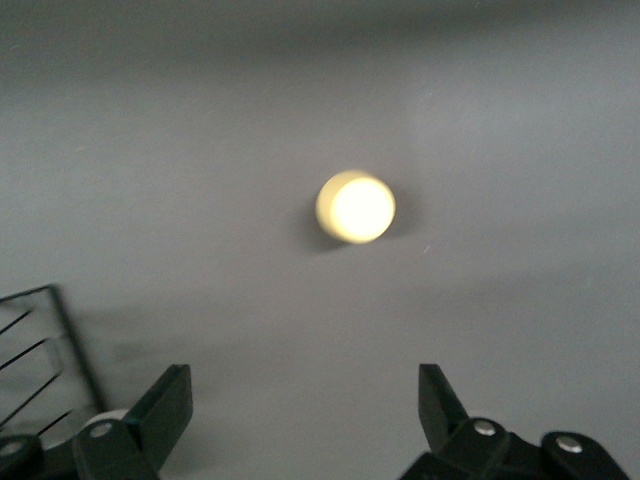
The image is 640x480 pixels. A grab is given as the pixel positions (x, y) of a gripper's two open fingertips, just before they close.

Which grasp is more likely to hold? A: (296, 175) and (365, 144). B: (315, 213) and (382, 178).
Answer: B

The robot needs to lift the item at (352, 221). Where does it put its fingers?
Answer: [[340, 248], [366, 167]]

